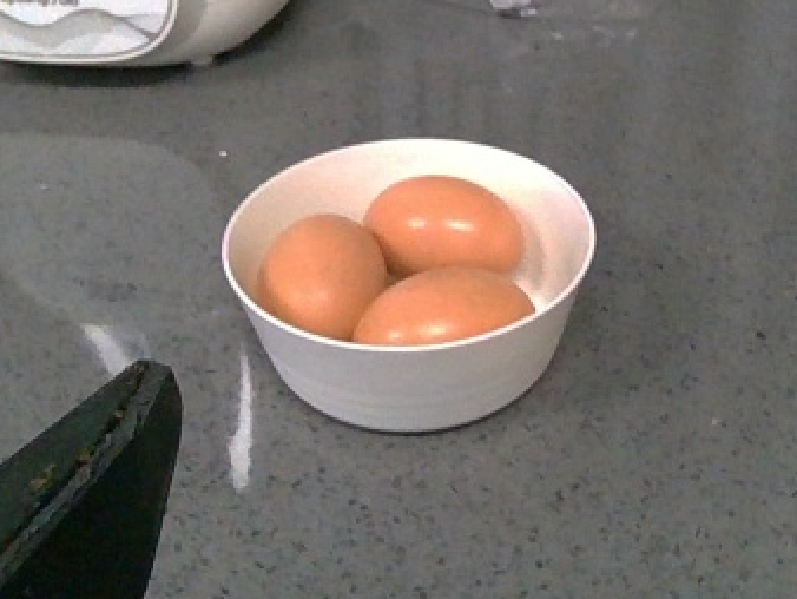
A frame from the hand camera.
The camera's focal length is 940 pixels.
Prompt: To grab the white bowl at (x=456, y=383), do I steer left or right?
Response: Left.

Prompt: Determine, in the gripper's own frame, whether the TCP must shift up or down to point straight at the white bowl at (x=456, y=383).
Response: Down.

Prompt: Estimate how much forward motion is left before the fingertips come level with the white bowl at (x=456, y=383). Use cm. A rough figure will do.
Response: Approx. 13 centimetres.

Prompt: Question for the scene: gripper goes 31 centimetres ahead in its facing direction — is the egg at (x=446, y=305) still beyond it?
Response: No.

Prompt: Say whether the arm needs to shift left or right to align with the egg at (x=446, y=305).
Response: Left.

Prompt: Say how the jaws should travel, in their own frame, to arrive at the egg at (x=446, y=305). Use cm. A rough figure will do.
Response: Left 1 centimetre, down 10 centimetres, forward 15 centimetres.

